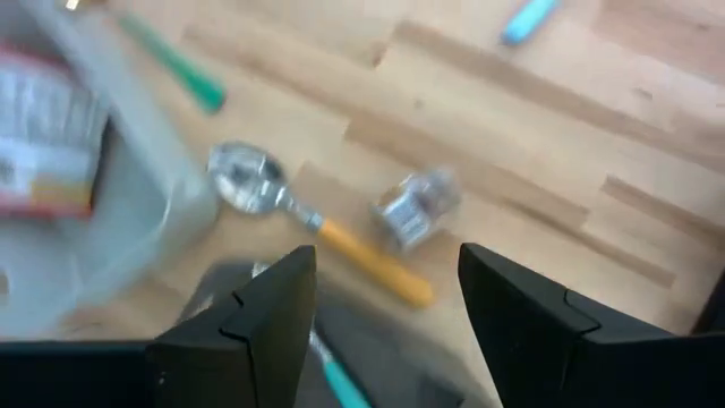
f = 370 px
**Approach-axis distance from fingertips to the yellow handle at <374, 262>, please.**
14.1 centimetres

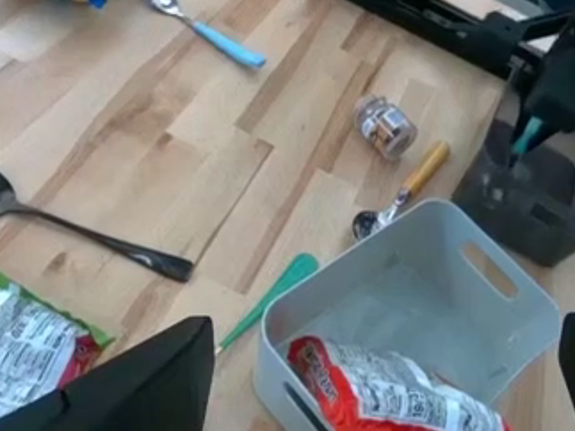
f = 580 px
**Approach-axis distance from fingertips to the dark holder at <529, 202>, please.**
39.0 centimetres

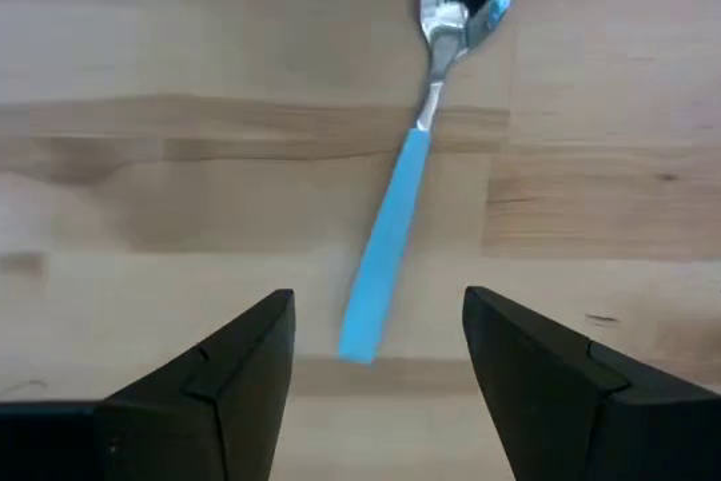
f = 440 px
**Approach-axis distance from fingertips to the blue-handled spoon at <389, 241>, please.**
5.5 centimetres

